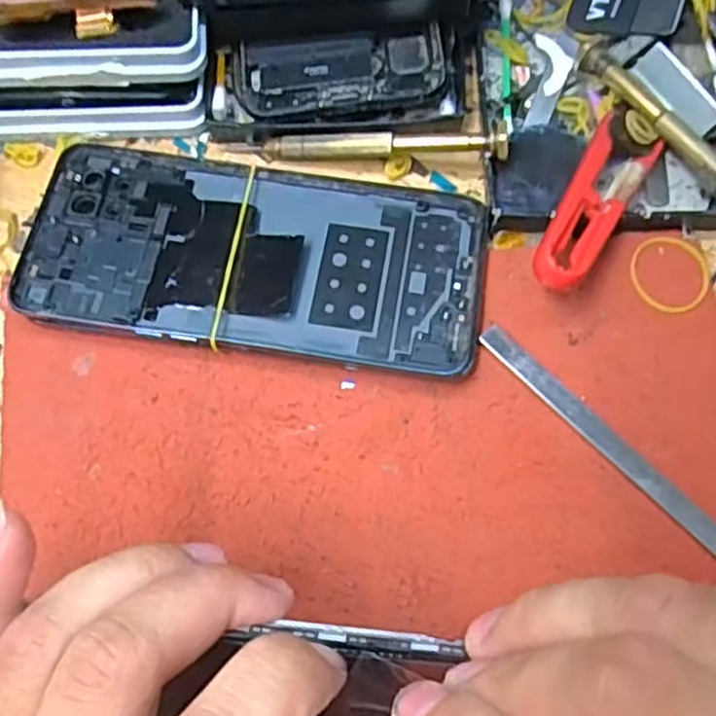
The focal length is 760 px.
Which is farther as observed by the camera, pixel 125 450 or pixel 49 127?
pixel 49 127

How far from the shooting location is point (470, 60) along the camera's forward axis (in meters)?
0.293

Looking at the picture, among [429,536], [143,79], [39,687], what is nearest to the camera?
[39,687]

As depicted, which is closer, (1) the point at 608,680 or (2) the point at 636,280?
(1) the point at 608,680

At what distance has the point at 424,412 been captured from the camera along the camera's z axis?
0.261 metres

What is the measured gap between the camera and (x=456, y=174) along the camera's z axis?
294mm

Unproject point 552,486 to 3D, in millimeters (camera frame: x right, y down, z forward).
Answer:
(65, 43, 252)

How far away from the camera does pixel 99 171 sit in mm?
283

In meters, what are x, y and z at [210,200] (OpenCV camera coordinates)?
(-0.054, -0.058, 0.279)

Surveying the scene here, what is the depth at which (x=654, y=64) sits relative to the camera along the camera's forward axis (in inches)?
11.16

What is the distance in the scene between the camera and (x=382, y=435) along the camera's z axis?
25.9cm

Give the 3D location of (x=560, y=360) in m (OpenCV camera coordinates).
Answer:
(0.071, 0.001, 0.264)

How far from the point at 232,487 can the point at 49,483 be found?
6.2 cm

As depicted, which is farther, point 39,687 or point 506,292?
point 506,292

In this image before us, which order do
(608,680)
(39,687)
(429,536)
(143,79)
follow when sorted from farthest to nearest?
(143,79), (429,536), (39,687), (608,680)

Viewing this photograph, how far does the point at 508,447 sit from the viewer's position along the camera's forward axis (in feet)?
0.842

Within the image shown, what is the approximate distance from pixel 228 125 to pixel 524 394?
15.2cm

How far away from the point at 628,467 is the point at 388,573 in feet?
0.286

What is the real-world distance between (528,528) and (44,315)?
0.180m

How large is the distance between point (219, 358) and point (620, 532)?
0.148 metres

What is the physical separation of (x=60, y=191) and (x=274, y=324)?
9.7 centimetres

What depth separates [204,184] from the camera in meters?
0.283

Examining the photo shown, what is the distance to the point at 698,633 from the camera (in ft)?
0.423
